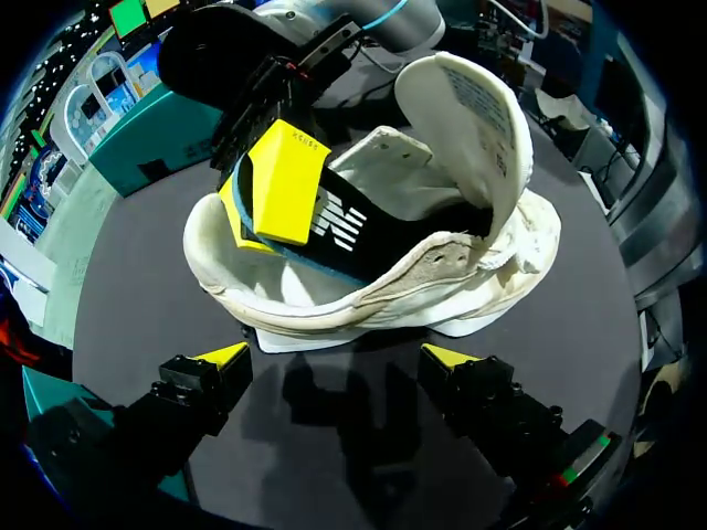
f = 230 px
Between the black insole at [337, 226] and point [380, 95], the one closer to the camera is the black insole at [337, 226].
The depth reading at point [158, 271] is 222 millimeters.
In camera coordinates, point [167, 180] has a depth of 306 millimeters.
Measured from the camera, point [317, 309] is 101 millimeters away.
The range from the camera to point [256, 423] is 148 millimeters.
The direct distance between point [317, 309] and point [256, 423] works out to 134 millimeters.
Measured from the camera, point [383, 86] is 363 millimeters away.
